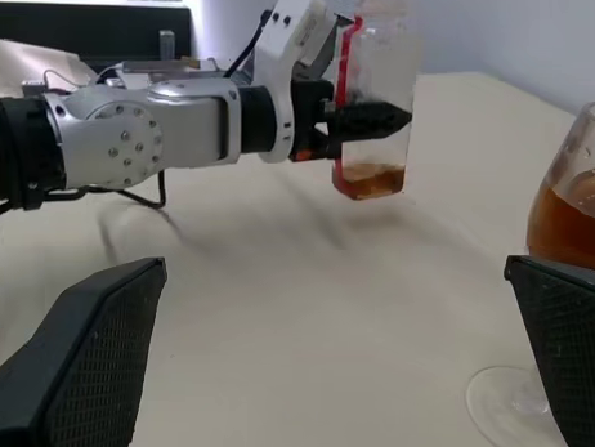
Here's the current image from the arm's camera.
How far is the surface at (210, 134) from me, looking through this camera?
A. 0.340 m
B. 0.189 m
A
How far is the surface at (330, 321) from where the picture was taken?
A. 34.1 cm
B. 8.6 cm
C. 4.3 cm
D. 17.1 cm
A
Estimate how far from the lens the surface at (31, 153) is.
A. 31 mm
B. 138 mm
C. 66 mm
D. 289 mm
D
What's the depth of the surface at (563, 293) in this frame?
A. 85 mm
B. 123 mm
A
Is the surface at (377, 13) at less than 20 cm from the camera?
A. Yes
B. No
B
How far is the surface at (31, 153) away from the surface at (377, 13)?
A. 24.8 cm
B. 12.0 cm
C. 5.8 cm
A
